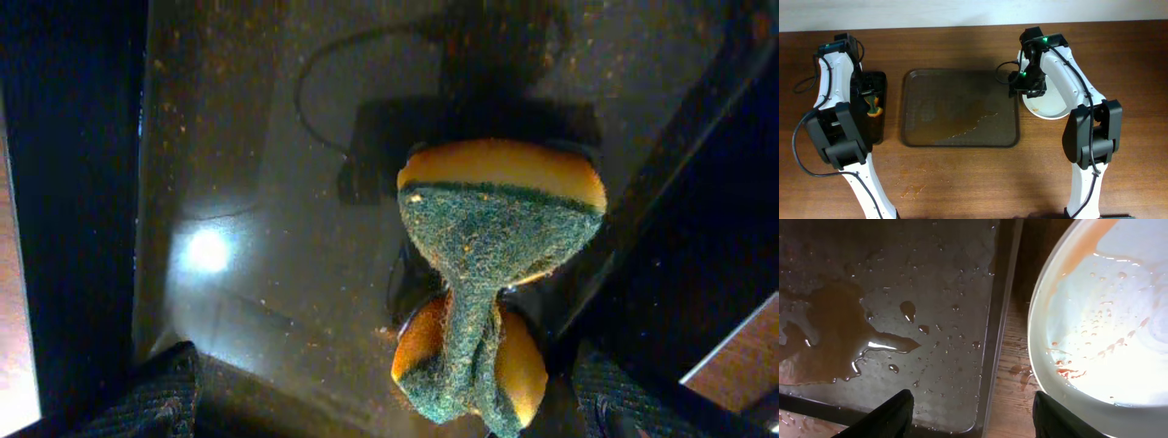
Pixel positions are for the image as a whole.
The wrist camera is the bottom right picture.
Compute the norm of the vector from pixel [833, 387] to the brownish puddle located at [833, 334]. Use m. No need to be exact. 0.08
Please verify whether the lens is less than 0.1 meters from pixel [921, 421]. No
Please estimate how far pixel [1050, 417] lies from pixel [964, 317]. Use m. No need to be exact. 0.11
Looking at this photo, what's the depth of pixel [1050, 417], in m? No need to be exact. 0.07
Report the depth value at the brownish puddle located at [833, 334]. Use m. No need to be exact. 0.20
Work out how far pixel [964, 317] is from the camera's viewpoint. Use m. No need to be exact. 0.16
